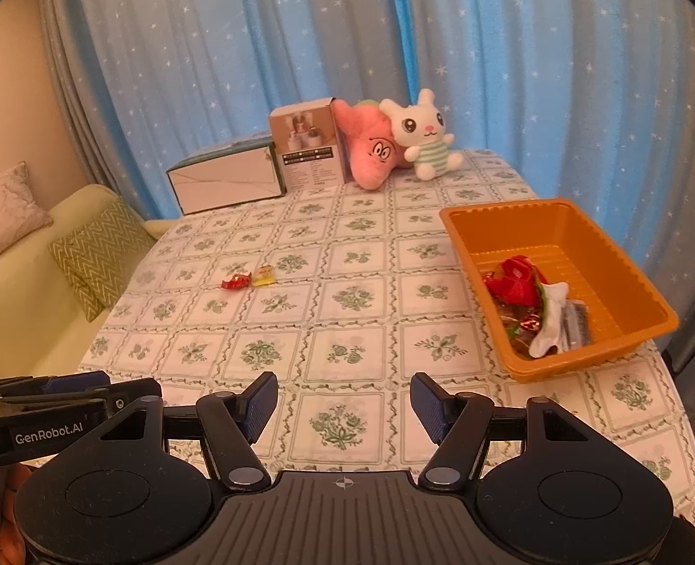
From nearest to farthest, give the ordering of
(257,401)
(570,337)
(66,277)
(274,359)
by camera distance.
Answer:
1. (257,401)
2. (570,337)
3. (274,359)
4. (66,277)

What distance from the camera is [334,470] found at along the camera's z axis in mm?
257

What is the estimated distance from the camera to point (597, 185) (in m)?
0.728

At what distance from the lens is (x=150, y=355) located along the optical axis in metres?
0.404

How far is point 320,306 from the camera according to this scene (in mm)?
425

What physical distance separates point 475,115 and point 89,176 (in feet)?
5.790

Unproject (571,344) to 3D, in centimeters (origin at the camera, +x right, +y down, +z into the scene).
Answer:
(22.4, 5.9, 27.8)

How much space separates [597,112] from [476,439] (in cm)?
95.3

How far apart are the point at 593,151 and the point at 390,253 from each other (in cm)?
71.1

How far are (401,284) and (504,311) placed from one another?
0.139m

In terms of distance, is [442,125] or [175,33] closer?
[442,125]

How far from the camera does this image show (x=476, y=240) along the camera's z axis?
0.444 metres

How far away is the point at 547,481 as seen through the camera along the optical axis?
48 millimetres

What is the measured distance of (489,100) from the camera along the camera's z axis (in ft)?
2.422

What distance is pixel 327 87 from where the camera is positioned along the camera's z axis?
859mm

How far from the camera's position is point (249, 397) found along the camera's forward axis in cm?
9.8

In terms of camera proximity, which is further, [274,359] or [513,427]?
[274,359]

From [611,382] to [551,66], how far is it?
31.31 inches

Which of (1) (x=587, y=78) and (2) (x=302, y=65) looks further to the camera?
(2) (x=302, y=65)

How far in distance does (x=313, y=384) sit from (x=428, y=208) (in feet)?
1.236

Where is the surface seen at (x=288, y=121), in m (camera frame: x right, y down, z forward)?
(-0.120, -0.335, 0.638)

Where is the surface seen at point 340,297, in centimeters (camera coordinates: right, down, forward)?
(-0.9, 1.9, 43.3)

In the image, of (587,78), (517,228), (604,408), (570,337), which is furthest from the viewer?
(587,78)
